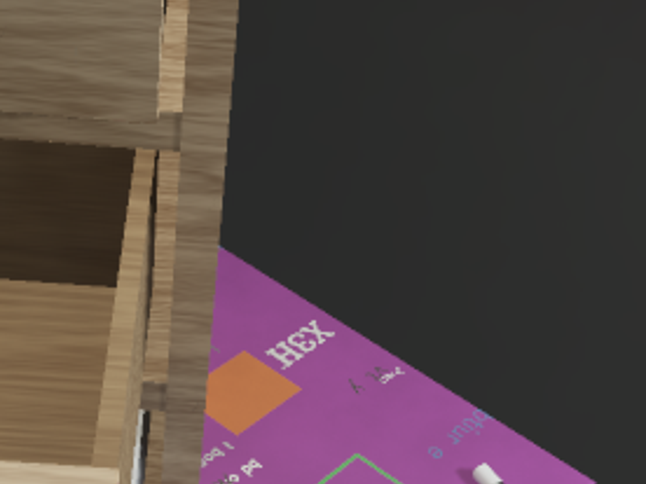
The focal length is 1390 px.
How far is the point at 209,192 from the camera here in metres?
0.535

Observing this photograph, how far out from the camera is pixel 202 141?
0.521m

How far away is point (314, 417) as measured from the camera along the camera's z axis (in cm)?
80.9

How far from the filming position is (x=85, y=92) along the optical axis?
49.3 centimetres

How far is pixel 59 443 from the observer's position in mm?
555
